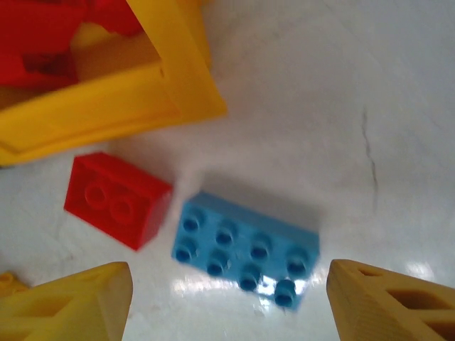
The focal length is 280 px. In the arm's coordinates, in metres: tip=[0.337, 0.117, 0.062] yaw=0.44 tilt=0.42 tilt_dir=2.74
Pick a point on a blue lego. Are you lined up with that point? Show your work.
Blue lego: pixel (244, 249)
Going straight down, the gripper lands at: (247, 241)
Offset right in the picture ≈ -0.002 m
Offset up in the picture ≈ -0.005 m
Picture right, in the arm's axes = (cos(yaw), sin(yaw)) = (cos(0.44), sin(0.44)) = (0.905, 0.426)
Picture up, in the arm's axes = (-sin(yaw), cos(yaw)) = (-0.426, 0.905)
Move = offset right × picture right + offset up × picture up = -0.002 × (0.905, 0.426) + (-0.005) × (-0.426, 0.905) = (0.000, -0.005) m
New position = tip + move = (0.337, 0.117) + (0.000, -0.005) = (0.337, 0.112) m
Length of the move = √(0.000² + (-0.005)²) = 0.005 m
Lined up (within 0.02 m)? 0.005 < 0.02, so yes
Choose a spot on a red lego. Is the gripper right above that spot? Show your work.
Red lego: pixel (117, 199)
Going straight down, the gripper lands at: (247, 241)
Offset right in the picture ≈ -0.065 m
Offset up in the picture ≈ 0.015 m
Picture right, in the arm's axes = (cos(yaw), sin(yaw)) = (cos(0.44), sin(0.44)) = (0.905, 0.426)
Picture up, in the arm's axes = (-sin(yaw), cos(yaw)) = (-0.426, 0.905)
Move = offset right × picture right + offset up × picture up = -0.065 × (0.905, 0.426) + 0.015 × (-0.426, 0.905) = (-0.065, -0.014) m
New position = tip + move = (0.337, 0.117) + (-0.065, -0.014) = (0.272, 0.103) m
Length of the move = √((-0.065)² + (-0.014)²) = 0.066 m
Lined up (within 0.02 m)? 0.066 ≥ 0.02, so no
